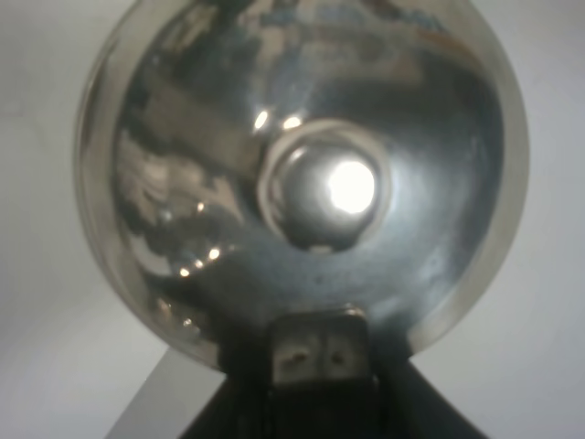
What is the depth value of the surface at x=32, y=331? 24.7cm.
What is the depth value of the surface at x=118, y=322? 28.8cm.
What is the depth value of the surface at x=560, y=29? 29.0cm.
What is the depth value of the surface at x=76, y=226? 23.0cm.
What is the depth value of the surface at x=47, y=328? 25.3cm.
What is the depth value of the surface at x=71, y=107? 19.7cm.
